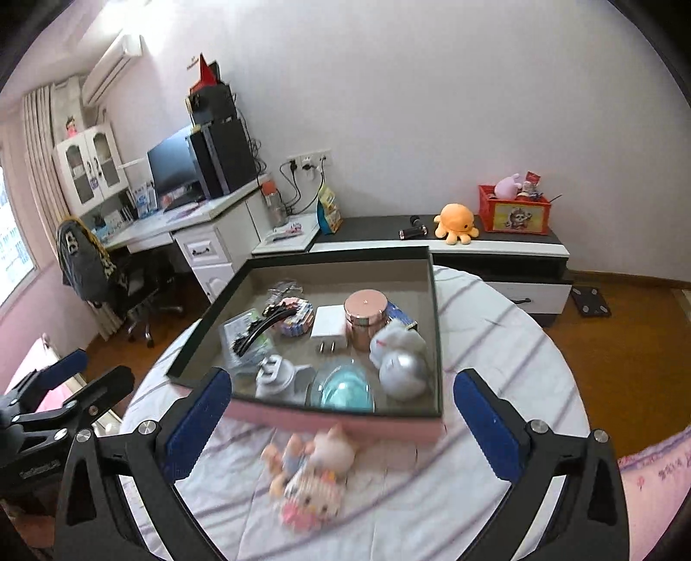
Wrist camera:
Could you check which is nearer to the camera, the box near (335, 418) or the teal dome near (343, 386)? the box
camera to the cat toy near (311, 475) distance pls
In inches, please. about 6.7 in
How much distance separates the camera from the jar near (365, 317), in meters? about 0.261 m
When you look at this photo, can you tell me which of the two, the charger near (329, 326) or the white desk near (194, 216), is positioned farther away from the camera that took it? the white desk
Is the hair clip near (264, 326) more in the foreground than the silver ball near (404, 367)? no
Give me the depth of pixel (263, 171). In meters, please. about 1.351 m
